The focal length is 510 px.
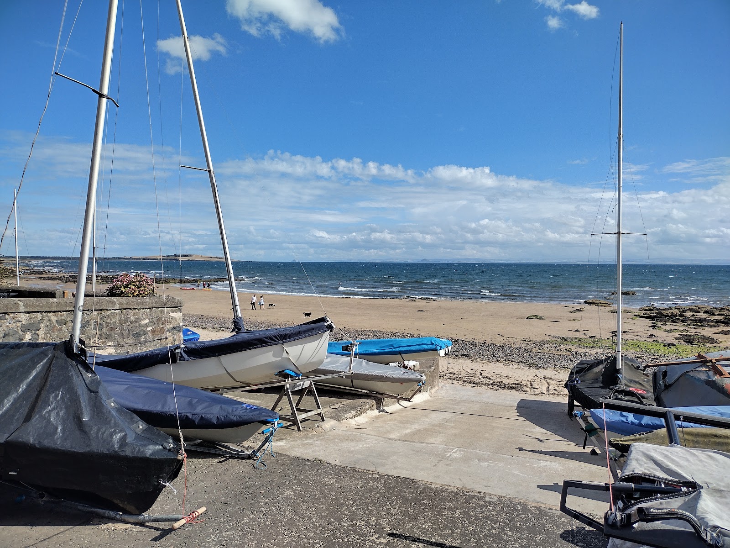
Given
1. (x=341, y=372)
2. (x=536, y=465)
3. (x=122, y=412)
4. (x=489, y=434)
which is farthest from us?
(x=341, y=372)

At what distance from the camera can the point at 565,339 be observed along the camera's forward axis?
22.0 m

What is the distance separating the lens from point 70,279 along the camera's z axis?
2066 inches

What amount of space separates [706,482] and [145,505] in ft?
12.3

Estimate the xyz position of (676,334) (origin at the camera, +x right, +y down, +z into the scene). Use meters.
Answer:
(14.80, 2.87, 24.08)

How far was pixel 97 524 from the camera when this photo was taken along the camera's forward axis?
12.9 ft

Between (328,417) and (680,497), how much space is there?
224 inches

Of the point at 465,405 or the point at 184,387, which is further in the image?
the point at 465,405

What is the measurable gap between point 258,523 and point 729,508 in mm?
3154

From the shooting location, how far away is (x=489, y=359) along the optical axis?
16547mm

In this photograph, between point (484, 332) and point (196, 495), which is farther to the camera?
point (484, 332)

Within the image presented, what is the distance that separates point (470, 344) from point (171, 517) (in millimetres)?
16735

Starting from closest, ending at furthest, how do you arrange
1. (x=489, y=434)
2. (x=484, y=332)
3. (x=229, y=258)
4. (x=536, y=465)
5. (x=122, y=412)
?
(x=122, y=412) < (x=536, y=465) < (x=489, y=434) < (x=229, y=258) < (x=484, y=332)

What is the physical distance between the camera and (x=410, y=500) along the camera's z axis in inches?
175

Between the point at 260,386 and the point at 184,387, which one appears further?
the point at 260,386

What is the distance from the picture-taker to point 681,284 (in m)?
70.6

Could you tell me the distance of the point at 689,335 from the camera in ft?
77.0

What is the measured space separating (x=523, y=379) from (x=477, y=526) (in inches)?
390

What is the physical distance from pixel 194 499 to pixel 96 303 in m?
6.70

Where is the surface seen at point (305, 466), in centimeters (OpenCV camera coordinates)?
(-61, 198, 521)

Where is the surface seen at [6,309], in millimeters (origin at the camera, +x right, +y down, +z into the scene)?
(-6009, 593, 8508)

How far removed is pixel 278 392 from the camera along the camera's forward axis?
991 cm

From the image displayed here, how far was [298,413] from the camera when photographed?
7922 mm
